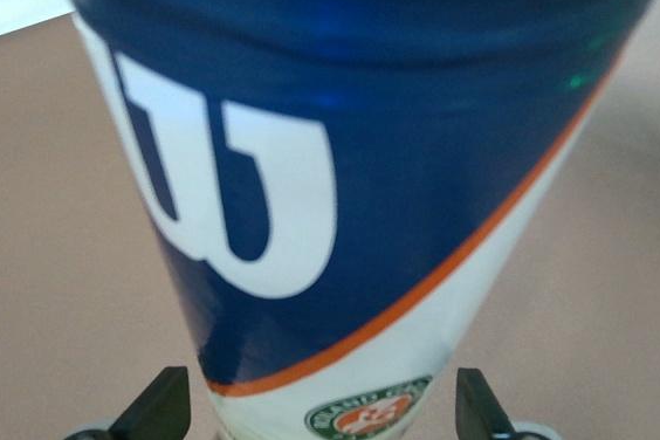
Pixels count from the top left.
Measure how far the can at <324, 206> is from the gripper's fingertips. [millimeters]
106 millimeters.
